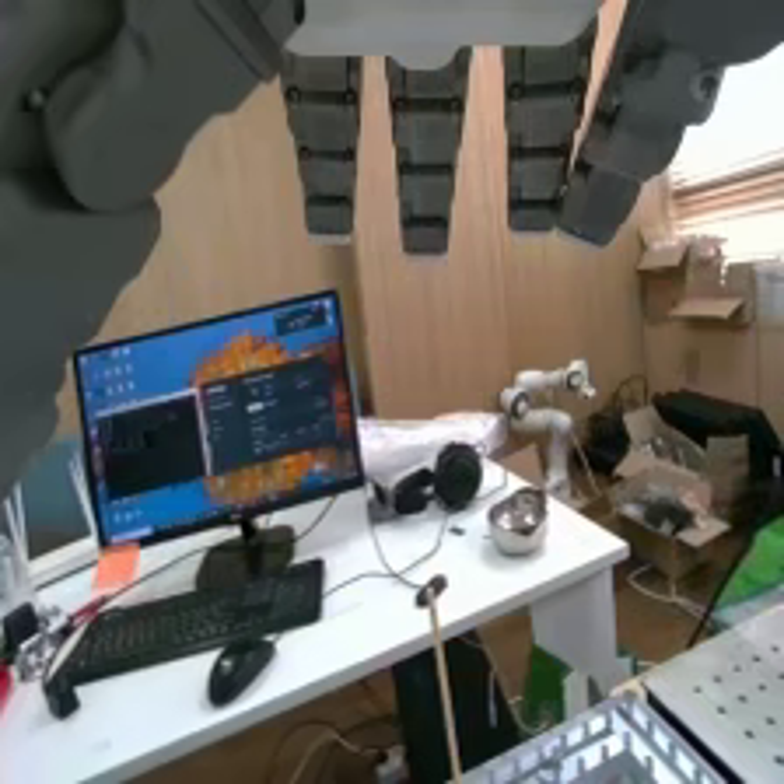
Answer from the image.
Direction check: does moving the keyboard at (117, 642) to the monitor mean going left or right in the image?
right

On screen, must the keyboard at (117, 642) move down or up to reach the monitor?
up

